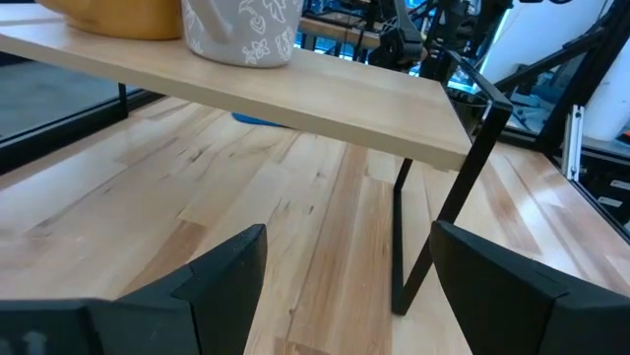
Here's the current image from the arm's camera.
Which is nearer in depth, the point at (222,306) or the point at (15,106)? The point at (222,306).
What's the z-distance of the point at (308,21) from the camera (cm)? 167.8 centimetres.
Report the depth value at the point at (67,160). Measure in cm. 34.2 centimetres.
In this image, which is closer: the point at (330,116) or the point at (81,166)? The point at (330,116).
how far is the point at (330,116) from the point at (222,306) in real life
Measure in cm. 14.5 centimetres.
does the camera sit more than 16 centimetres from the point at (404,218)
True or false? True.
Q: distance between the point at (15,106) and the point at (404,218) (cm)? 236.8 centimetres.
